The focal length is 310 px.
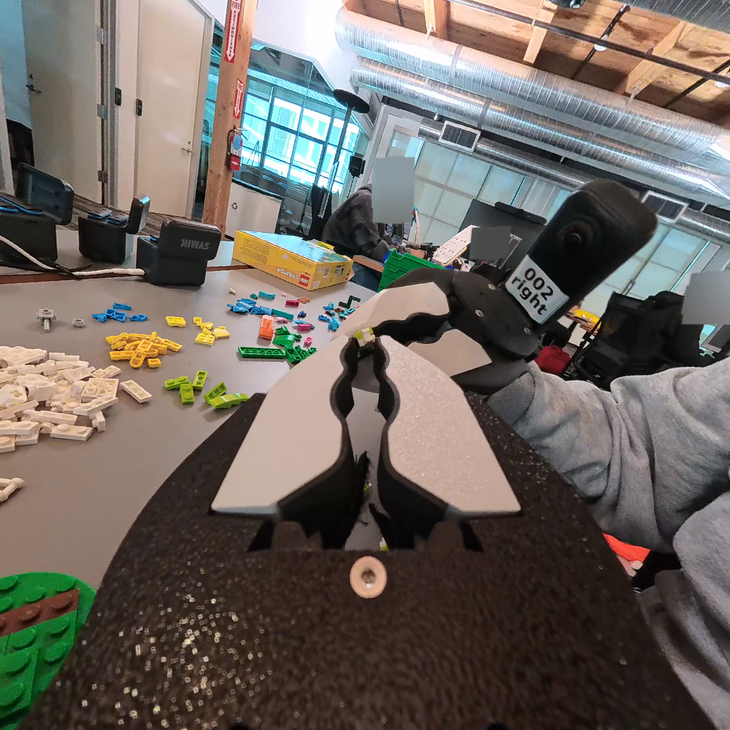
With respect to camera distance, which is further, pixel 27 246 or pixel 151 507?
pixel 27 246

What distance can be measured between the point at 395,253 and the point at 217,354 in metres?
0.491

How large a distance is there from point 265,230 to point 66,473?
5045mm

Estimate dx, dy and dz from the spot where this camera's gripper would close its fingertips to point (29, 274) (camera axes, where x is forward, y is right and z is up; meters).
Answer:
(0.172, -0.346, 0.084)

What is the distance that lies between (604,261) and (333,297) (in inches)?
21.55

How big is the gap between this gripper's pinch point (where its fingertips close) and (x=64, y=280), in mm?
385

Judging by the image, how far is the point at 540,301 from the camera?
203 millimetres

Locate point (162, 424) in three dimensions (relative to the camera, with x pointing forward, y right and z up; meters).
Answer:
(0.206, -0.136, -0.040)

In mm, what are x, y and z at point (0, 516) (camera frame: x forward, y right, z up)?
(132, -157, -66)

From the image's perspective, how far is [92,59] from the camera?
10.102 feet

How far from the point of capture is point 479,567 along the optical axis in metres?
0.051

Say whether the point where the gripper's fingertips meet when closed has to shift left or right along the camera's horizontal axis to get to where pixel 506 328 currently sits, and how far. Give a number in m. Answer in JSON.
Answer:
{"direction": "right", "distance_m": 0.090}

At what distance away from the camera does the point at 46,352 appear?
0.227m

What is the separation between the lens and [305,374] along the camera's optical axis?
102mm

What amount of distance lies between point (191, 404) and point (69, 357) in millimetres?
90

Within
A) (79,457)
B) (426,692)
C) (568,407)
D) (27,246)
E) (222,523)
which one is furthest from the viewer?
(27,246)

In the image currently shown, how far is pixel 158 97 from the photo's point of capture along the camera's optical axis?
362.7 cm

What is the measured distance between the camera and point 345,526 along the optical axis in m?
0.185

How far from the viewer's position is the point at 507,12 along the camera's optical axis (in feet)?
9.987

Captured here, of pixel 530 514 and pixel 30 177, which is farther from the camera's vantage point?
pixel 30 177

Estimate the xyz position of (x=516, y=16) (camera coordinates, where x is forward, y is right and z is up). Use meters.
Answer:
(3.054, 1.507, 3.474)

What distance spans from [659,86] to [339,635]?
19.294 feet

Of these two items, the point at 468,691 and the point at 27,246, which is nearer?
the point at 468,691

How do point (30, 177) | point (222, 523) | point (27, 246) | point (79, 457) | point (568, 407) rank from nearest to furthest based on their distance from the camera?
1. point (222, 523)
2. point (79, 457)
3. point (568, 407)
4. point (27, 246)
5. point (30, 177)

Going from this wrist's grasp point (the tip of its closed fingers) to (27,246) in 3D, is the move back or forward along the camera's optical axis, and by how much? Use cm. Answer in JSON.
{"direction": "forward", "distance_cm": 18.1}

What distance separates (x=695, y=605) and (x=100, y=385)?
0.434 meters

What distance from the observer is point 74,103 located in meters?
3.261
